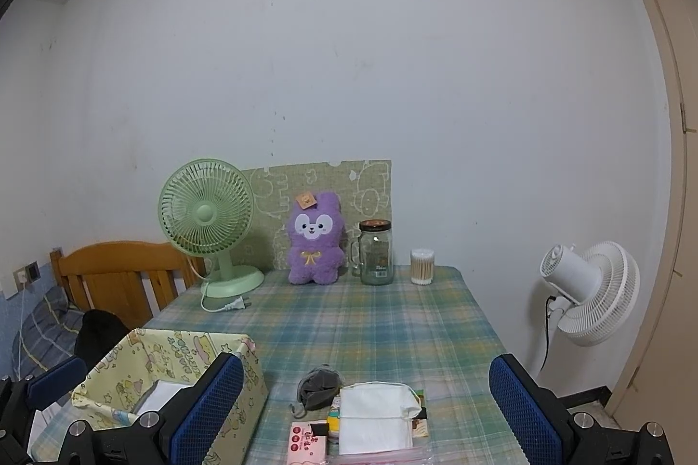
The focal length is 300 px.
Query: If the box located at [147, 356] is the reference, is the green fan located at [205, 200] farther from the camera or closer?
Result: Farther
Query: To put the white fan located at [599, 282] where the green fan located at [205, 200] is, should it go right or left in the photo?
Result: Left
Query: For a robot that picked up the white fan located at [599, 282], which way would it carry it to reach the purple plush, left or right in the frame?
Result: Left
Query: What horizontal direction, left or right, takes the box located at [147, 356] to the purple plush in this picture?
Result: Right
Query: Which way does the green fan located at [205, 200] have to go in the picture to reach the white fan located at [599, 282]? Up or down?
Result: Down
Query: Is the 7 cm opening of the gripper wide enough for the purple plush?
Result: No
Query: Is the green fan located at [205, 200] located up or down from the box located at [147, 356], as seen in the picture?
Result: Up
